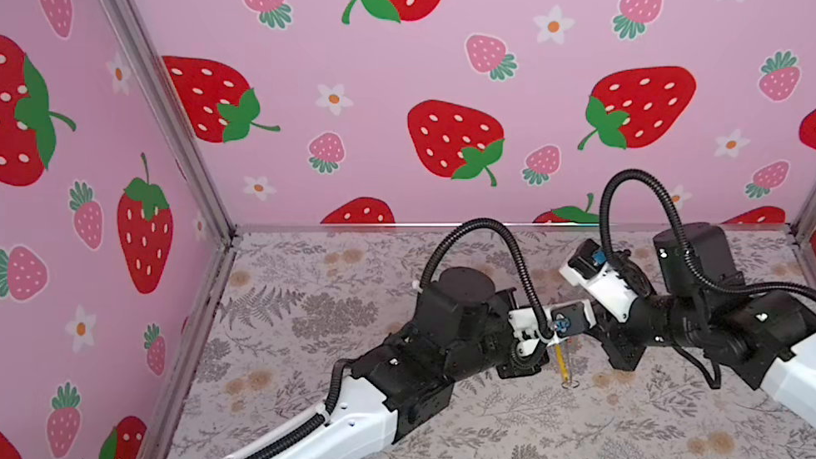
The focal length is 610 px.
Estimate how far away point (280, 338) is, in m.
1.078
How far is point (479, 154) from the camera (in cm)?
114.6
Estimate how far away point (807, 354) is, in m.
0.514
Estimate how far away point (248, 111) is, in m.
1.066
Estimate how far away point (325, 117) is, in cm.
107.8
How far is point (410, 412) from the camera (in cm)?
56.9
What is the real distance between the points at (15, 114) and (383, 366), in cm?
55.9
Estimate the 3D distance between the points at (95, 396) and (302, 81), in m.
0.584
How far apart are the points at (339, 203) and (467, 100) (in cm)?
35.6
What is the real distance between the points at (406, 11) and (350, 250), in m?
0.469
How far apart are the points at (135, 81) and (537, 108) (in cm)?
66.1
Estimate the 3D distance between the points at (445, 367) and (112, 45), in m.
0.761
